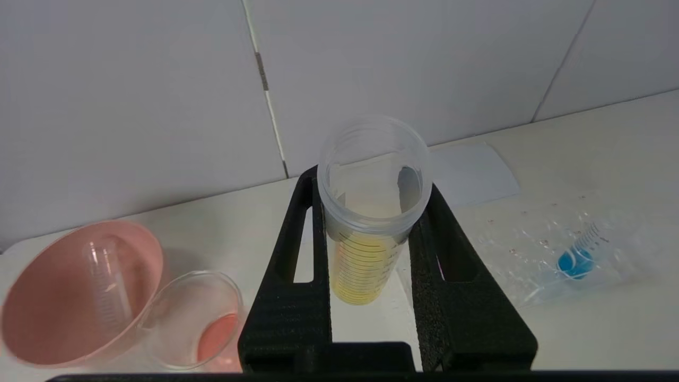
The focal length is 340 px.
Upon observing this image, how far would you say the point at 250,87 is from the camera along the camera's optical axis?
375 millimetres

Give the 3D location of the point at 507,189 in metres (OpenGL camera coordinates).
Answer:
(0.235, -0.001, -0.466)

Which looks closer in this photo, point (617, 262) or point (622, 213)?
point (617, 262)

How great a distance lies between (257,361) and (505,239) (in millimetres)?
397

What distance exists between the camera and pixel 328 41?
35.8cm

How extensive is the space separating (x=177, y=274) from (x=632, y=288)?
52.7cm

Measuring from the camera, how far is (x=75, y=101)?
1.098ft

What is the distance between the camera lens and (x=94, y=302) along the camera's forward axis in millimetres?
389

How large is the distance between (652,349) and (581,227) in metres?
0.138

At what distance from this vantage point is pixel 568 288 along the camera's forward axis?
0.382 metres

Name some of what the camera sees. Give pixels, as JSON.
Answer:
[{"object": "emptied clear tube", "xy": [108, 279]}]

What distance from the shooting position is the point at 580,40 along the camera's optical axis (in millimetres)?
446

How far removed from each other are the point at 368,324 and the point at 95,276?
31.9 cm

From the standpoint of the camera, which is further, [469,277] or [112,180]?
[112,180]

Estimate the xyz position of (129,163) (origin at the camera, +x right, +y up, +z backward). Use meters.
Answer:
(-0.247, 0.030, -0.408)

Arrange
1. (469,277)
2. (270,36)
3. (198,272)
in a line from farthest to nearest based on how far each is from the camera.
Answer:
(270,36) > (198,272) > (469,277)

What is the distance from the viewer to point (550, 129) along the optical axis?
0.533 meters

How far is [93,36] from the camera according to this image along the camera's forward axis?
297mm
